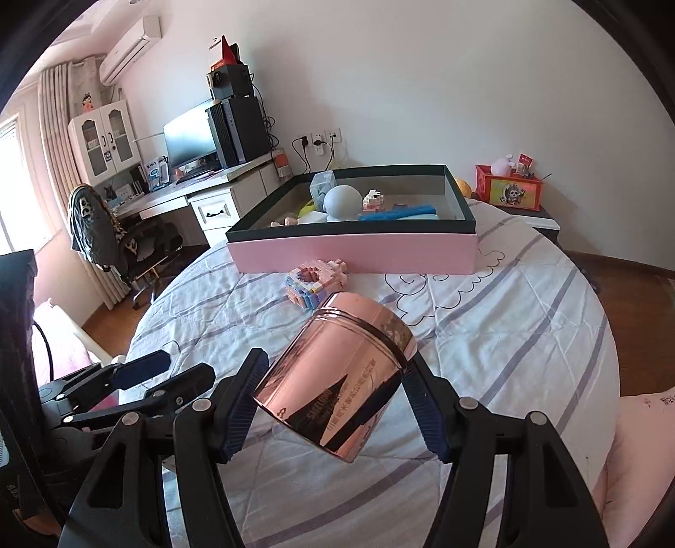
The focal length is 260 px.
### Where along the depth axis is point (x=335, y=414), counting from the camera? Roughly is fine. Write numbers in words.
eight centimetres

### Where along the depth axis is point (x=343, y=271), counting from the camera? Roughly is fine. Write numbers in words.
twenty-seven centimetres

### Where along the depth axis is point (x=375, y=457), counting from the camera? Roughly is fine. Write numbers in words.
thirteen centimetres

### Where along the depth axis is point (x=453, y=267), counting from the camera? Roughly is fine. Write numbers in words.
twenty-four centimetres

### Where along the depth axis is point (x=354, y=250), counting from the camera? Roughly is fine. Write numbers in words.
twenty-six centimetres

